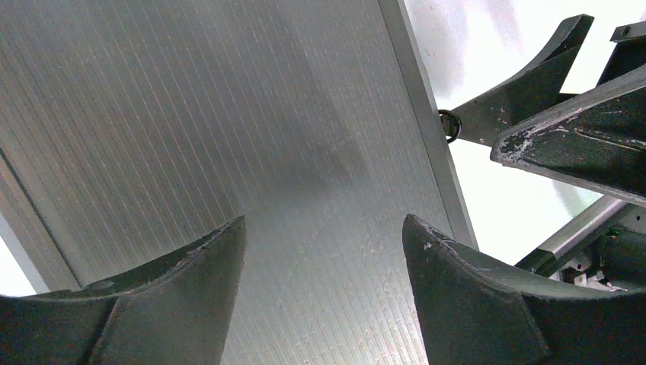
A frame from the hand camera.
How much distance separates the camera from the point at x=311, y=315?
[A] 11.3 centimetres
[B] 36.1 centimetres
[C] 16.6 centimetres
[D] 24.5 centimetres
C
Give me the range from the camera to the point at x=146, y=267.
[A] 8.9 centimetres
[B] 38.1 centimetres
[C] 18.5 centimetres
A
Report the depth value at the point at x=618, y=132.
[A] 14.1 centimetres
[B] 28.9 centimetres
A
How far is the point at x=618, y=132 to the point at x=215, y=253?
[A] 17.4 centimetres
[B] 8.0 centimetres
A
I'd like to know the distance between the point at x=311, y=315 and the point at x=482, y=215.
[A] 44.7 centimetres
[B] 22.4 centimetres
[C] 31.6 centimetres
B
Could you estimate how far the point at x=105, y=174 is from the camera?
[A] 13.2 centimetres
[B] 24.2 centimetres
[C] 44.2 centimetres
A
